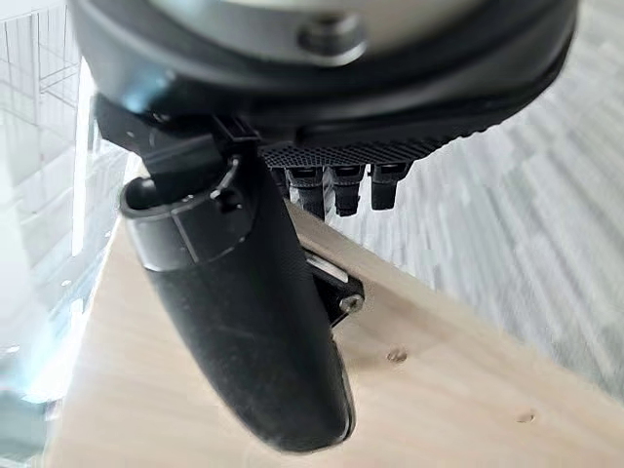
Query: If you stretched a string from the point at [309, 232] straight to the point at [389, 153], how long would it be?
Result: 3.3 centimeters
Query: I need to know which is nearer the camera, the point at [309, 232] or the point at [550, 432].
Result: the point at [309, 232]
Query: Measured from the camera, is the point at [538, 412] farther than the point at [310, 313]?
Result: yes
Query: How far away does the point at [367, 275] sit from the point where this was shot?
Result: 9.5 centimeters
Query: depth of the point at [389, 153]
Result: 7.5 centimeters
